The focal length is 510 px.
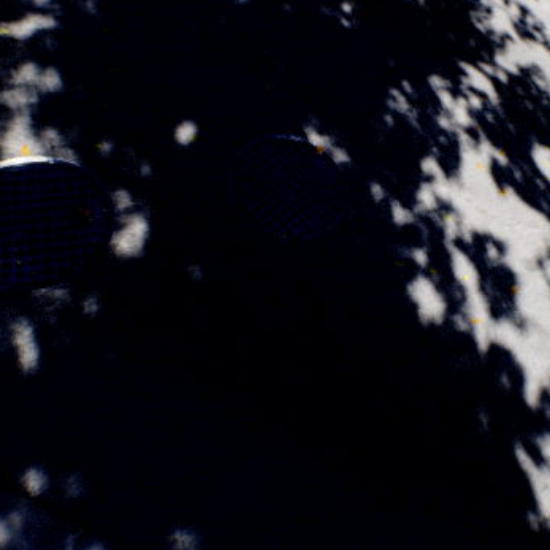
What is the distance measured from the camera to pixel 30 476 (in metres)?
3.79

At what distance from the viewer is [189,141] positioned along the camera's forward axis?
4858 millimetres

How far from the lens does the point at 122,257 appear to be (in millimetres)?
4370

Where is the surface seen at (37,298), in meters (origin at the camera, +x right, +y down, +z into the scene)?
(-1.70, 0.13, 4.16)

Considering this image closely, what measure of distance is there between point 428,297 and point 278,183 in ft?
5.98

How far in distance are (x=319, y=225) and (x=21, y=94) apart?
9.36 ft

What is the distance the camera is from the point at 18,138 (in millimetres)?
4554

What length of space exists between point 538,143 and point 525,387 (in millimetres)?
3130

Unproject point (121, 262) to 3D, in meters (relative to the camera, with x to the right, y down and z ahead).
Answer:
(-1.19, -0.14, 4.36)

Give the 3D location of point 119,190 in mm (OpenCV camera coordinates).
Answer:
(-1286, -755, 4563)

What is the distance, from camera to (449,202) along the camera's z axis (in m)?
5.22

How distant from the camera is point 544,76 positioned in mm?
6350

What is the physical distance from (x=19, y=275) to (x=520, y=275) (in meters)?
4.54

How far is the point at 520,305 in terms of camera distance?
4.94 m

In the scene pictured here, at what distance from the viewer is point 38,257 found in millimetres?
4257

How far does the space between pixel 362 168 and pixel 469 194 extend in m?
1.29

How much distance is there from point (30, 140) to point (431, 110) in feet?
13.5

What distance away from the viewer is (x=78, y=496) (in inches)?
149
